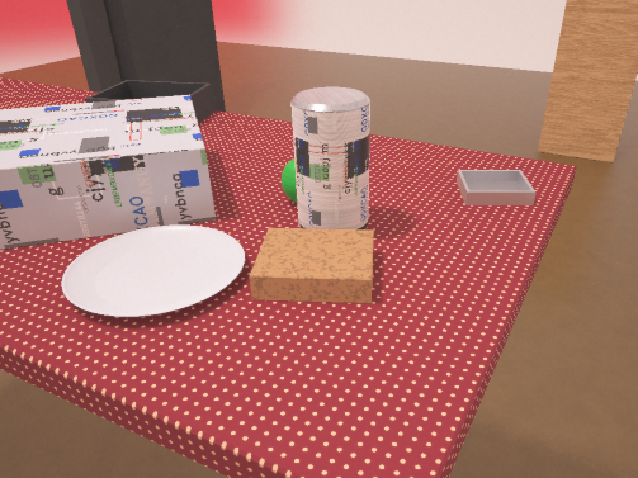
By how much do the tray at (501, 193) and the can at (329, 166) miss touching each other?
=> 0.109 m
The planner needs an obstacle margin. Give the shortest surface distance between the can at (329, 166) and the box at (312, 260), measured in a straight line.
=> 0.015 m
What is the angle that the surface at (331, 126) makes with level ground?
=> 90°
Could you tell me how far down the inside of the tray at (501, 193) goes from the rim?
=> 0.011 m
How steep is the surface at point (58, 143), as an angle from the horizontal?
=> 0°
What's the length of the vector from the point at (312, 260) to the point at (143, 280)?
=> 0.137 m
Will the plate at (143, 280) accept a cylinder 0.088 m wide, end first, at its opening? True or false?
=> True
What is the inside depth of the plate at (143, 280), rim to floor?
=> 0.008 m
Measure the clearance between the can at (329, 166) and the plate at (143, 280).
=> 0.062 m
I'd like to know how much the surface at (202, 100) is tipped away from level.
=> 90°
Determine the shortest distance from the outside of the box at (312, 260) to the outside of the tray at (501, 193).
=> 0.138 m
